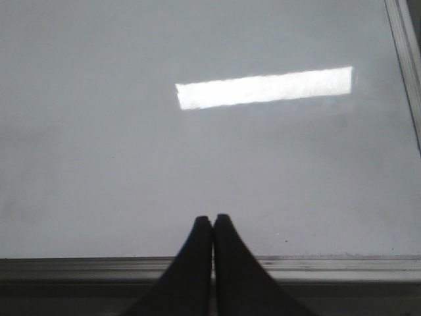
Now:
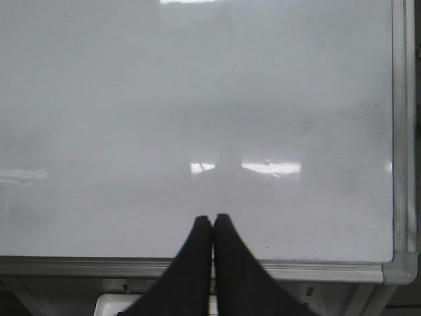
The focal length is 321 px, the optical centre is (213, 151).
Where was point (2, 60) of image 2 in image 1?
[26, 66]
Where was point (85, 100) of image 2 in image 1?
[97, 96]
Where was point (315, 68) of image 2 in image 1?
[320, 57]
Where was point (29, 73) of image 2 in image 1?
[49, 76]
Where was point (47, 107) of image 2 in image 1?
[60, 104]
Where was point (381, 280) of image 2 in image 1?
out of view
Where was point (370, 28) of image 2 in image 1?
[368, 22]
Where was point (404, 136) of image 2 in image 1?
out of view
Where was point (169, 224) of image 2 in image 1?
[173, 216]
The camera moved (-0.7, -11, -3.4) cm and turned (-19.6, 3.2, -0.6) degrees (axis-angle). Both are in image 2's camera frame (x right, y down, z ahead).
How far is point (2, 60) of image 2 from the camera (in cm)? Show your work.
In image 1: (26, 66)
Lens distortion: small
Corrected for the turn = (26, 66) rotated by (19.6, -3.2, 0.6) degrees = (-34, -78)
Parallax in y = -78 - 60 = -138 px
Pixels from centre = -78 - 151 = -229 px
Depth = (focal length × move down - pixels from centre × move ahead) / parallax = (321 × (-11) - (-229) × (-3.4)) / (-138) = (-3531 - 778.6) / (-138) = -4309.6 / (-138) = 31.2 cm
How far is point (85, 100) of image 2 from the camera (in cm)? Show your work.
In image 1: (97, 96)
Lens distortion: small
Corrected for the turn = (97, 96) rotated by (19.6, -3.2, 0.6) degrees = (60, -34)
Parallax in y = -34 - 100 = -134 px
Pixels from centre = -34 - 151 = -185 px
Depth = (focal length × move down - pixels from centre × move ahead) / parallax = (321 × (-11) - (-185) × (-3.4)) / (-134) = (-3531 - 629) / (-134) = -4160 / (-134) = 31.0 cm
